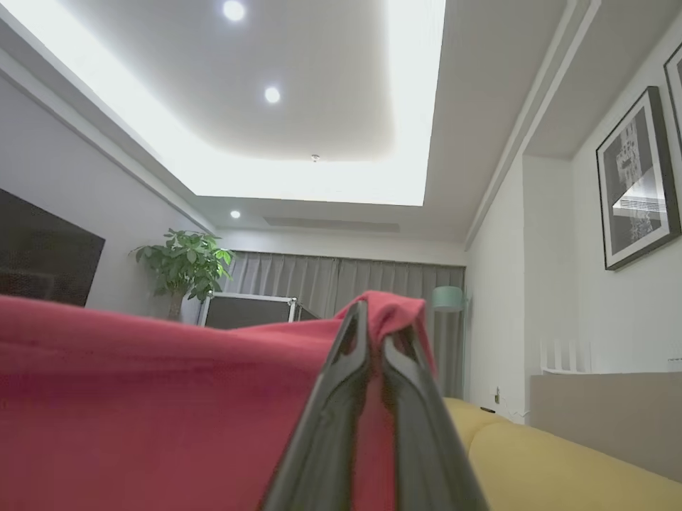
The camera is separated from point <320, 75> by 2.21 m.
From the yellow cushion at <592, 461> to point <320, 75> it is 2.27 m.
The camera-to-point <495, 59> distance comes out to 1.72 m.
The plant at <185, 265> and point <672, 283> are 3.33 m apart.
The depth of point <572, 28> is 1.40 m.
